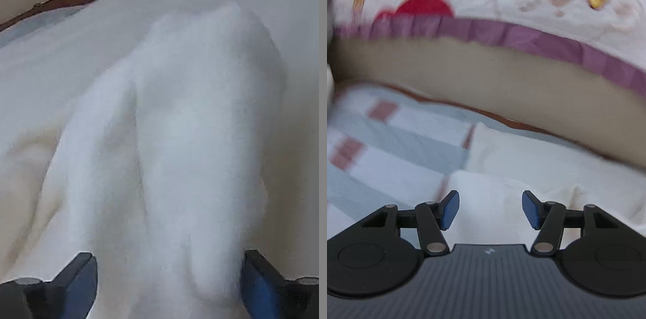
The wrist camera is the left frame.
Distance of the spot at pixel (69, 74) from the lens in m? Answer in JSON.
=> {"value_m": 0.315}
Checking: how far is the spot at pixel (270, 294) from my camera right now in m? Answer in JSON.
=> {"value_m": 0.099}
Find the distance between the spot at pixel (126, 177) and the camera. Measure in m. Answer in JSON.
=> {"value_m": 0.147}
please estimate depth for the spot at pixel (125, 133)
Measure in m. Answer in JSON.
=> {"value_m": 0.150}
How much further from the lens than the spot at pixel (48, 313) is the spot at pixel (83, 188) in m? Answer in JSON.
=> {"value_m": 0.053}
